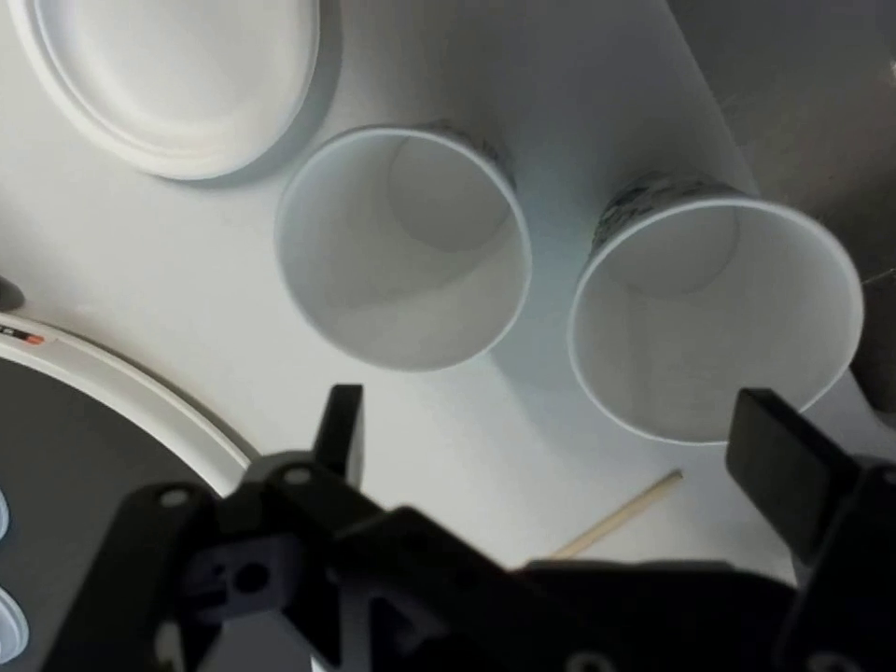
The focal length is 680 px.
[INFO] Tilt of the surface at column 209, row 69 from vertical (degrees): 88
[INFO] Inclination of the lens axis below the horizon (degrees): 63
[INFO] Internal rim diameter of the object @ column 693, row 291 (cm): 8.2
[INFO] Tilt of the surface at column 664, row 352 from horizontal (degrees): 88
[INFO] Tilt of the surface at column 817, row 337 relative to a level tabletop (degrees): 82
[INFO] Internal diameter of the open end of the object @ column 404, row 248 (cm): 8.1
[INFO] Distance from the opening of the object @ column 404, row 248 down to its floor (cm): 10.7
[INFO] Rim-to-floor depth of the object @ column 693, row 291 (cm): 11.2
